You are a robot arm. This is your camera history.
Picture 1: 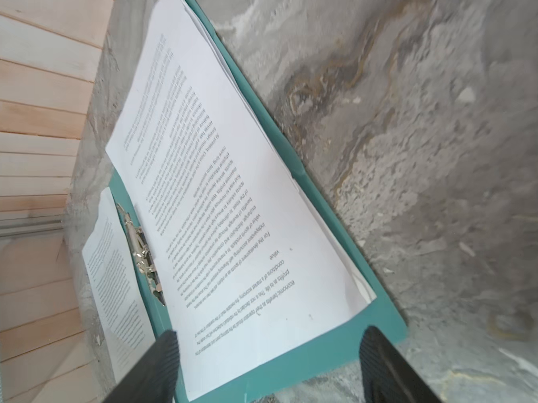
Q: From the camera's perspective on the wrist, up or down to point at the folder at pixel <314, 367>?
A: Down.
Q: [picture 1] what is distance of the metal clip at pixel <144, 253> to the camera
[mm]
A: Around 323 mm.
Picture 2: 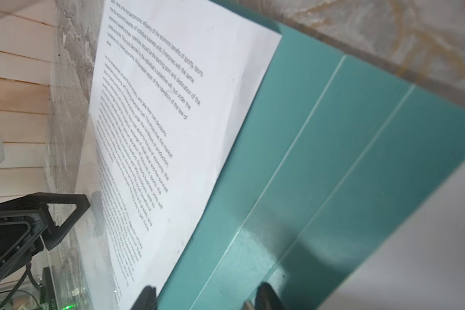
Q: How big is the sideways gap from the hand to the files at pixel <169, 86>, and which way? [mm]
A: 17 mm to the left.
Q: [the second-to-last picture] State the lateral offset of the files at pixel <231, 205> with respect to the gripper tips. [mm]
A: 23 mm to the left.
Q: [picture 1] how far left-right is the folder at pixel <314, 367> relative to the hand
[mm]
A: 32 mm to the right.
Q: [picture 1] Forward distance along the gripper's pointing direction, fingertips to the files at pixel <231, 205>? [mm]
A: Around 118 mm.
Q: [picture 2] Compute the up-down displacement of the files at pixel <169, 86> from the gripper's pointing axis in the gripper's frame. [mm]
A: 51 mm up.
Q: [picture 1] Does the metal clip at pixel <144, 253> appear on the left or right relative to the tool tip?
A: Left.
